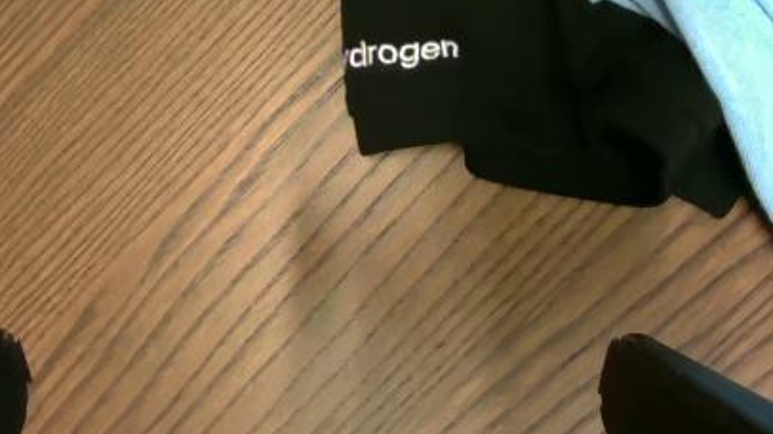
The black garment at 556,84 is to the right of the end effector, true? Answer: yes
What's the camera's distance to the black garment at 556,84 in cm? Leave out the unit. Answer: 21.2
